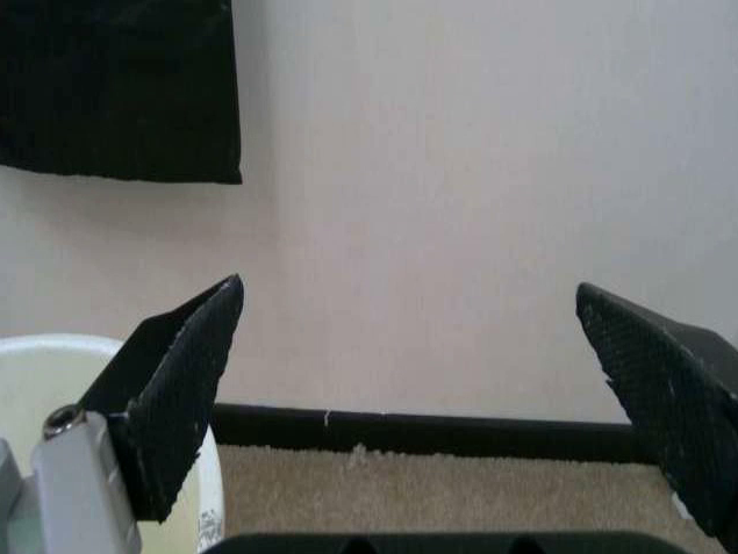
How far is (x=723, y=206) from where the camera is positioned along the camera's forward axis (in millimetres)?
417

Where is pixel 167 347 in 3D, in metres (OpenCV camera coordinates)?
(-0.043, 0.011, 0.081)

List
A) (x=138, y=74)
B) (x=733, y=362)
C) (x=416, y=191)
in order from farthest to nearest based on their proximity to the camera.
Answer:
(x=416, y=191), (x=138, y=74), (x=733, y=362)

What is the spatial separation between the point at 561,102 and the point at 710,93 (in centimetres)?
14.6

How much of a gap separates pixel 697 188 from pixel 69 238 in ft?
2.317

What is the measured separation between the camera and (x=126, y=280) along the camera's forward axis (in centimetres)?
44.8

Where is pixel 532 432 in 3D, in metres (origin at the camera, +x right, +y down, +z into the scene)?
(0.231, 0.165, 0.530)

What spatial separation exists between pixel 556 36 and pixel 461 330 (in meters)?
0.258

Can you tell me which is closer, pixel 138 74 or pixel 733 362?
pixel 733 362

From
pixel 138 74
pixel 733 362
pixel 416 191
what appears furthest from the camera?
pixel 416 191

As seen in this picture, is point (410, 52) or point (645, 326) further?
point (410, 52)

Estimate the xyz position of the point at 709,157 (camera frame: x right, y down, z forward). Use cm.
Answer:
(36.0, -9.5, 39.7)

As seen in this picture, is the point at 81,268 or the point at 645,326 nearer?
the point at 645,326

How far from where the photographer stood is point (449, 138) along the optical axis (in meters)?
0.391

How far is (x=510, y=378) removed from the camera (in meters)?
0.504

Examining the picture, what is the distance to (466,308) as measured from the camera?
0.464 metres

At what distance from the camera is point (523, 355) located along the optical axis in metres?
0.490

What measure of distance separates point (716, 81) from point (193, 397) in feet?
1.657

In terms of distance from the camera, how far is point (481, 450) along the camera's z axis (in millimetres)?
536

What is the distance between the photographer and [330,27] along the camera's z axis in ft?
1.160

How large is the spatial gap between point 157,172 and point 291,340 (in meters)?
0.215

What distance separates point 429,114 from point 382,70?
0.187ft

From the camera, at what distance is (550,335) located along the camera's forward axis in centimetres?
47.8
